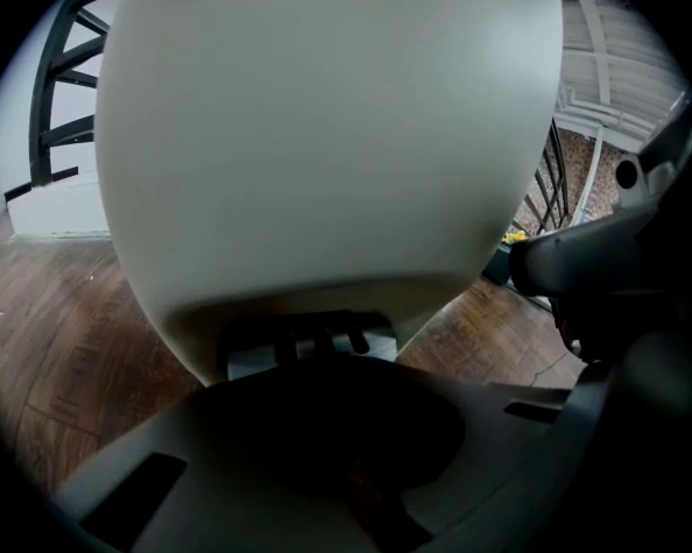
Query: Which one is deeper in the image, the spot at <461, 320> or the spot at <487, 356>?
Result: the spot at <461, 320>
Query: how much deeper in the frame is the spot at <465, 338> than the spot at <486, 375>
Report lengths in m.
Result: 0.058 m
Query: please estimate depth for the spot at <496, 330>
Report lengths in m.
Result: 0.279 m
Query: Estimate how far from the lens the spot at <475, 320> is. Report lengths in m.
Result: 0.292 m
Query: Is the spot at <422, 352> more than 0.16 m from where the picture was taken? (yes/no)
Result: yes
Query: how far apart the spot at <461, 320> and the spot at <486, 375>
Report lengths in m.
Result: 0.112 m
